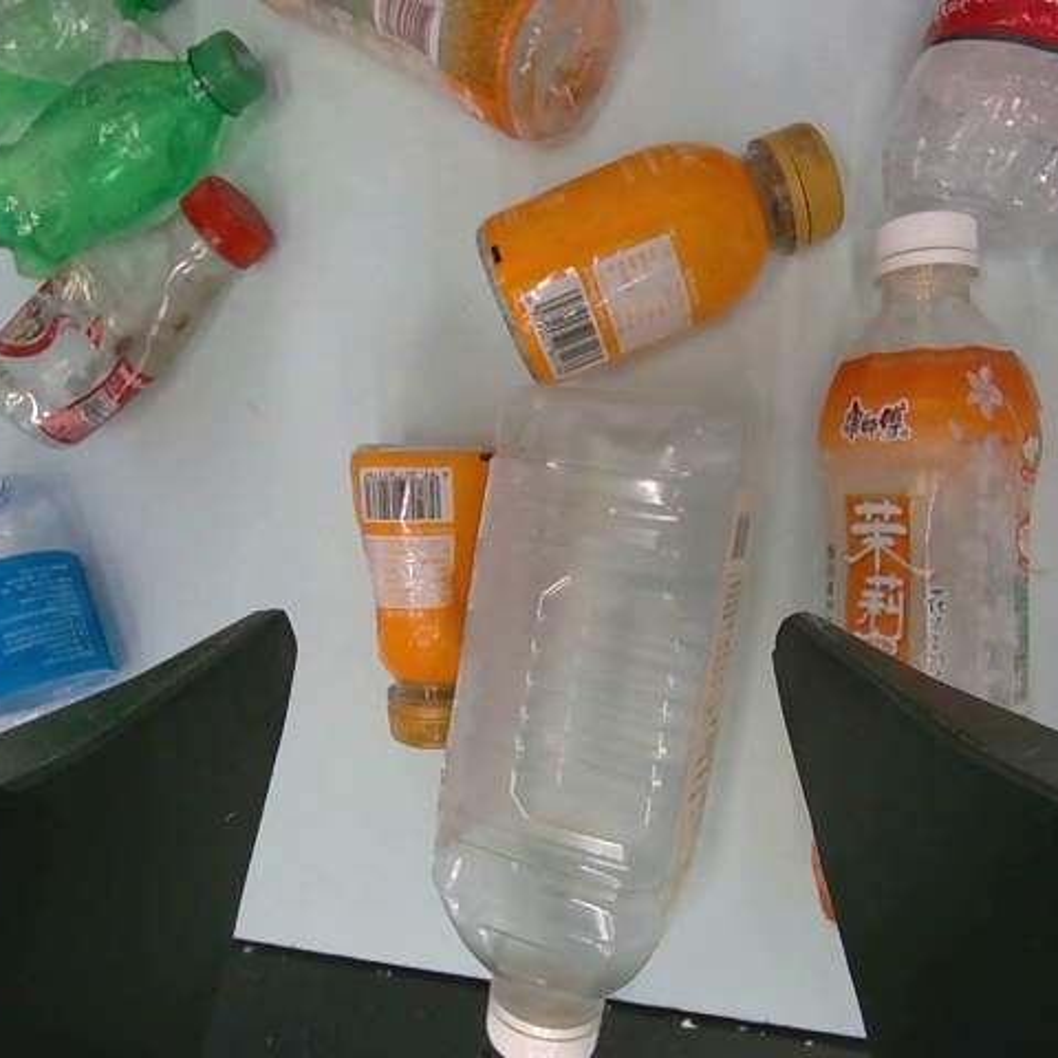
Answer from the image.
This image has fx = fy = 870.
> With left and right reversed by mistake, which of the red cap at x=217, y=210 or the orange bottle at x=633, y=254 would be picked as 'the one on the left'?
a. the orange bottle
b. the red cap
a. the orange bottle
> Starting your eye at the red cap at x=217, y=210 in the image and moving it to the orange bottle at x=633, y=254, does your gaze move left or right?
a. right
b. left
a. right
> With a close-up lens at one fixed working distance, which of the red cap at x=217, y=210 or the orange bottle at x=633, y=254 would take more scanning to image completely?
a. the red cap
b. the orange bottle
b. the orange bottle
